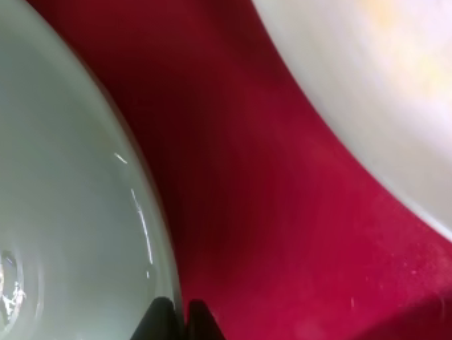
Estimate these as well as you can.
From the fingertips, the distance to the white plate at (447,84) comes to 7.1 cm.
